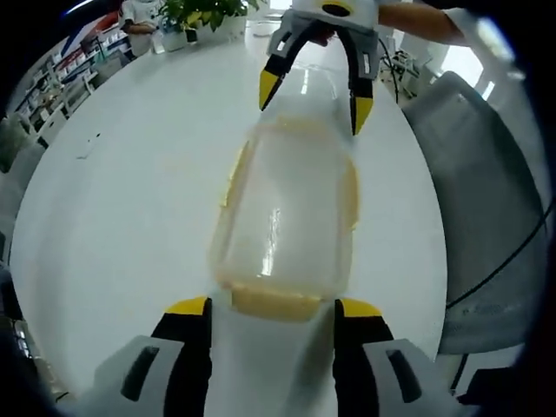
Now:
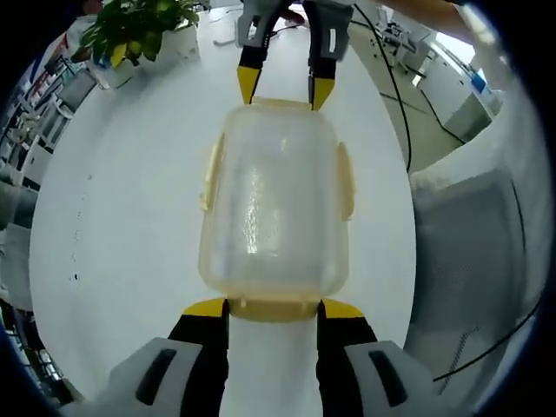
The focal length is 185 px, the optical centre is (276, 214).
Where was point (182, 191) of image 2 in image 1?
[244, 72]
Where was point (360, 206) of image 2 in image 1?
hidden
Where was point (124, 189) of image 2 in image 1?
[189, 76]
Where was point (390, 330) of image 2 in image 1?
[416, 164]
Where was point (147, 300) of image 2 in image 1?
[189, 114]
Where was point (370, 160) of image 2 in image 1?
hidden
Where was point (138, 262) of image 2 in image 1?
[192, 97]
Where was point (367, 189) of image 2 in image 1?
hidden
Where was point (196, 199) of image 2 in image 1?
[255, 74]
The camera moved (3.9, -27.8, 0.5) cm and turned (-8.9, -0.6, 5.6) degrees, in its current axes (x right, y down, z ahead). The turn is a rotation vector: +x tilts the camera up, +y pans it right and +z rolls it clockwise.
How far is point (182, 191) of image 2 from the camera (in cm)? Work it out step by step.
Same point in image 1: (244, 72)
Lens distortion: too large to triangulate
Depth ≈ 22.5 cm
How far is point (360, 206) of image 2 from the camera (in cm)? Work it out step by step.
Same point in image 1: hidden, so can't triangulate
Depth ≈ 22.1 cm
